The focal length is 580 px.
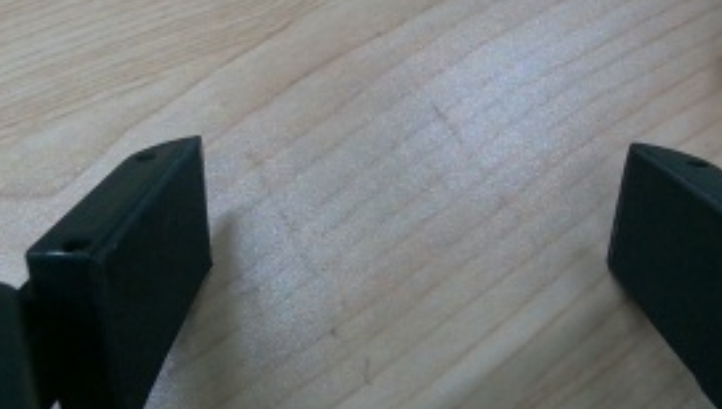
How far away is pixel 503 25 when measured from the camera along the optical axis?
0.13 metres

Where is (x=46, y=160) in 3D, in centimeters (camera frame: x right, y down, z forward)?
(-6.2, -0.9, 11.2)

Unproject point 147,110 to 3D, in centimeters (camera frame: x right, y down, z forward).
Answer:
(-4.4, -1.9, 11.7)

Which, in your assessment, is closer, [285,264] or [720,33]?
[285,264]

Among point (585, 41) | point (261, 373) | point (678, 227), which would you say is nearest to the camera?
point (678, 227)

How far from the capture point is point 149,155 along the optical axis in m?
0.08

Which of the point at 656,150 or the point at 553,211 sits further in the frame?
the point at 553,211

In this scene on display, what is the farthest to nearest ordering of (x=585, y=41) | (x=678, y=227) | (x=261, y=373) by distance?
(x=585, y=41)
(x=261, y=373)
(x=678, y=227)

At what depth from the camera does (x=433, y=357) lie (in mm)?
99

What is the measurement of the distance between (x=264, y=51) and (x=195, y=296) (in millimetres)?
55

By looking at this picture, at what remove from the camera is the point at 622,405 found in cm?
9.7

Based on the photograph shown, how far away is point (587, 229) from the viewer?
0.11 m

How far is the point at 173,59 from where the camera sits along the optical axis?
0.400 ft

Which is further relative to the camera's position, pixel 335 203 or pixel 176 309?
pixel 335 203

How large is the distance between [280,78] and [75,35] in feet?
0.15

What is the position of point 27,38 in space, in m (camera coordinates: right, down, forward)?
(-0.074, -0.037, 0.124)

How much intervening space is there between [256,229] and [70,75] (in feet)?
0.18

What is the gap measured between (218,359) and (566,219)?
0.07 m

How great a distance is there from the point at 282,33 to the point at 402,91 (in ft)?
0.10

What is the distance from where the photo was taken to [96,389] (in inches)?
2.63

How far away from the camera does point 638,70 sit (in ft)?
0.40

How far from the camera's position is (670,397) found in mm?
97

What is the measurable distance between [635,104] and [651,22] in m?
0.02
